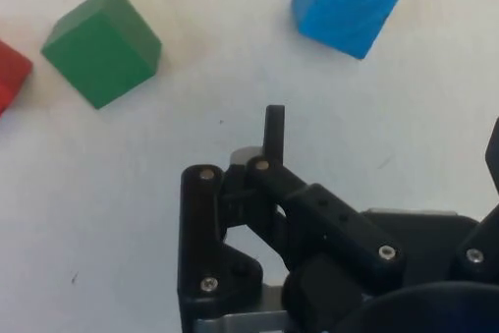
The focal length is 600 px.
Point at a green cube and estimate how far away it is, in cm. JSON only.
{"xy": [101, 45], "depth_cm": 36.7}
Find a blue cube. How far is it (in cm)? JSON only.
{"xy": [345, 4], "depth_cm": 36.6}
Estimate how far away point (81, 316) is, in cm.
58.1
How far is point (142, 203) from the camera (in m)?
0.505
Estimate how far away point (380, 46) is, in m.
0.442
